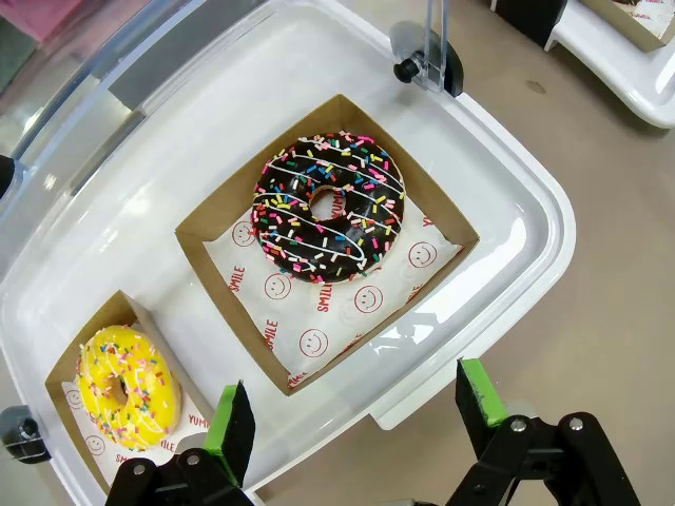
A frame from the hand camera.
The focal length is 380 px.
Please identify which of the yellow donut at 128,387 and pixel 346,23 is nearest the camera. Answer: The yellow donut at 128,387
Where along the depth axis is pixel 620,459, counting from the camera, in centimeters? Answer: 19.7 centimeters
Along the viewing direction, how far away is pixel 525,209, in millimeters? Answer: 220 millimeters
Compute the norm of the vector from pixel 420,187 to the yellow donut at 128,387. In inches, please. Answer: 9.2 inches
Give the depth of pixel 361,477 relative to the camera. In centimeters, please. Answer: 22.7 centimeters
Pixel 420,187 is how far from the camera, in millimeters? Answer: 228 millimeters
